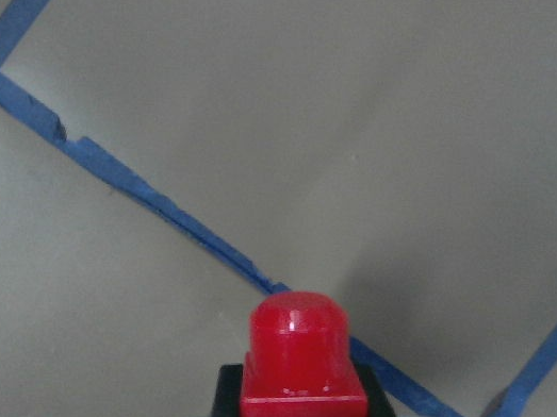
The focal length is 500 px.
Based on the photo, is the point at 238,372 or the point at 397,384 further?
the point at 397,384

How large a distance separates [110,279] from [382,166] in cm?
11.0

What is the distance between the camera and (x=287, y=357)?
0.422 feet

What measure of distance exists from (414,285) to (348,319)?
0.094 ft

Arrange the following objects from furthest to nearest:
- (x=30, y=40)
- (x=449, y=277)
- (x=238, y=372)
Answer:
(x=449, y=277), (x=30, y=40), (x=238, y=372)

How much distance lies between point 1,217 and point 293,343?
118 mm

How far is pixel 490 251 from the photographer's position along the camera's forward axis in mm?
194

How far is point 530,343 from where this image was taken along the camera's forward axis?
199 millimetres

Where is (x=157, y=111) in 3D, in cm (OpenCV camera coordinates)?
(-4.4, -3.5, 17.7)

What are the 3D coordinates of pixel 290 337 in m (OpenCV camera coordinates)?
(0.003, 0.034, 0.129)

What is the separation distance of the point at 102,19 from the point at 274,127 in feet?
0.23

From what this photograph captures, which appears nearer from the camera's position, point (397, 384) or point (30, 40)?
point (30, 40)

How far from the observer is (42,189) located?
0.18 metres

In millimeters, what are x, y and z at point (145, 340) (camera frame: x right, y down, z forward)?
(-50, 50, 184)

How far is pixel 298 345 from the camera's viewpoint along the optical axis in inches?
5.07

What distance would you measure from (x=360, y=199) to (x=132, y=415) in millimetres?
120

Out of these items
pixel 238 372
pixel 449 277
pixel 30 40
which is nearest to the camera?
pixel 238 372

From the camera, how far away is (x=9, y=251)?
177 mm

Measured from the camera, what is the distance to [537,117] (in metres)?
0.19

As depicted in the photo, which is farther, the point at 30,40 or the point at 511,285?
the point at 511,285

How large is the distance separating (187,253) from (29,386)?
7.9cm

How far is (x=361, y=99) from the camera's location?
0.602 ft

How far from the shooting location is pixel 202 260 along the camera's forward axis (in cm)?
18.3
